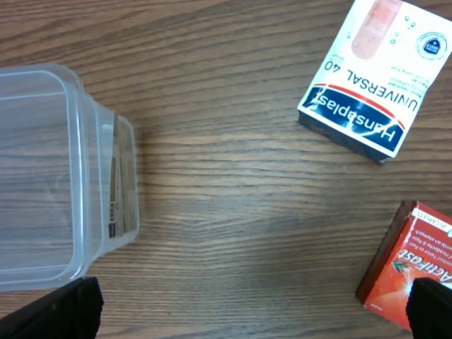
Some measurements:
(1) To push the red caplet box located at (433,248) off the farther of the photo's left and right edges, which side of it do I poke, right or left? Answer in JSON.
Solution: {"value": "right"}
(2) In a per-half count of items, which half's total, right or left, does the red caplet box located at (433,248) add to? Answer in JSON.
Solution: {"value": "right"}
